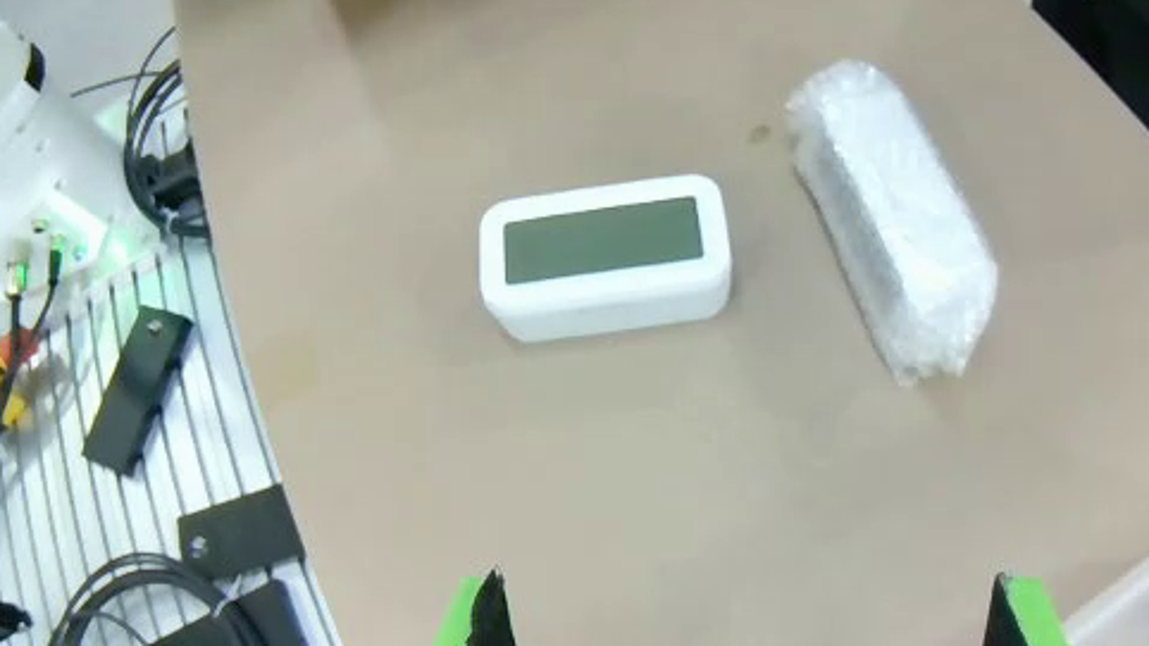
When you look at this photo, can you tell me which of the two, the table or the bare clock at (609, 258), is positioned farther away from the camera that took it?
table

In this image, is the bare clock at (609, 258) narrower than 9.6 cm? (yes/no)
yes

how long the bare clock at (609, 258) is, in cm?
12.3

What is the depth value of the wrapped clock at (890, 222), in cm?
37.5

